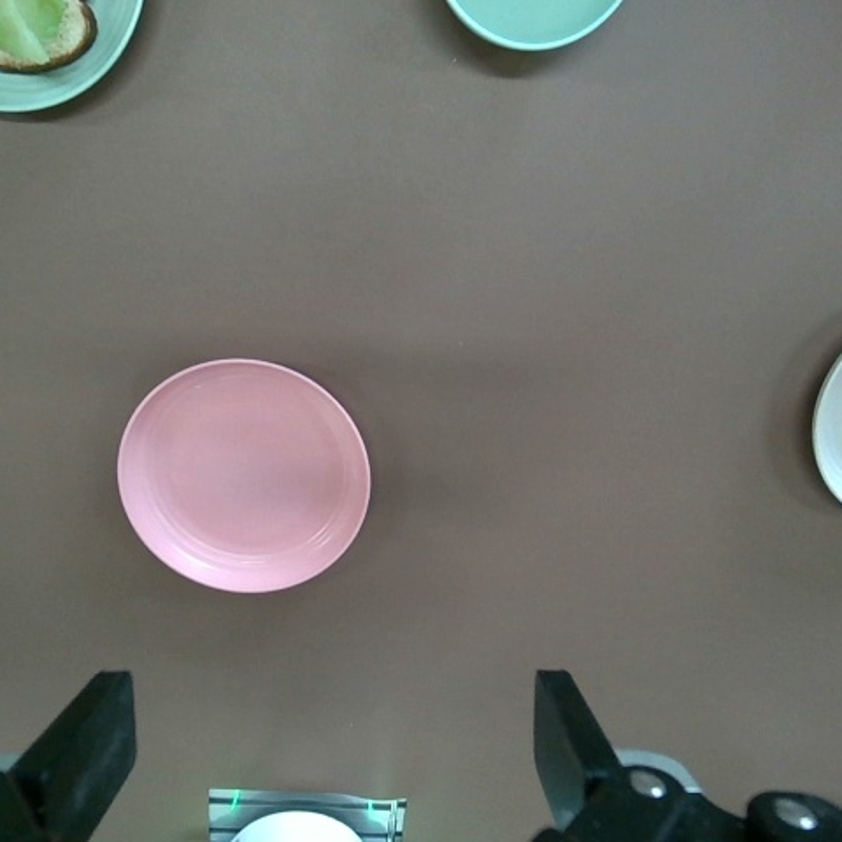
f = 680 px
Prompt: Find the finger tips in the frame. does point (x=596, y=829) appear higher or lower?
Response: lower

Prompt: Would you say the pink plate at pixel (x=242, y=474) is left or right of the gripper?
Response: left

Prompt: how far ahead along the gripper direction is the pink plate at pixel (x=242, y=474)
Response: roughly 39.6 centimetres

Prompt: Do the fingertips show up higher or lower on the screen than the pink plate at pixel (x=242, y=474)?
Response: lower

